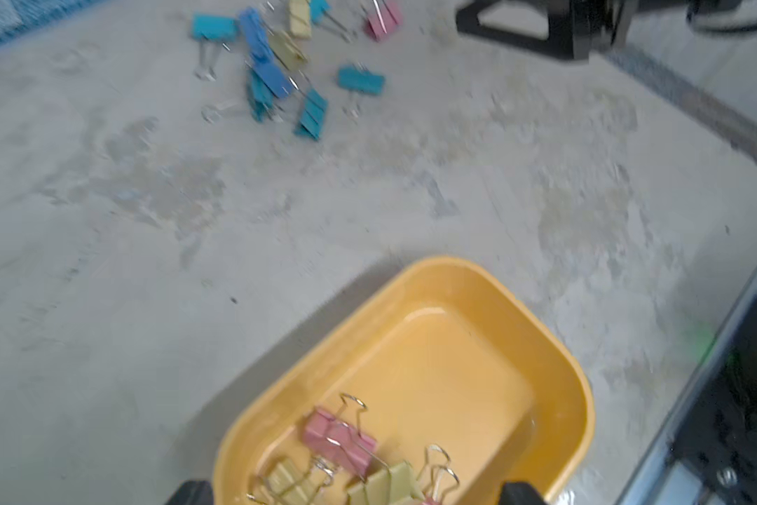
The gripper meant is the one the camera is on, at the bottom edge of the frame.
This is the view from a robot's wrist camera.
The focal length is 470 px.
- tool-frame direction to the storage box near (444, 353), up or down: down
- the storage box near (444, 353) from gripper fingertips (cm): 29.7
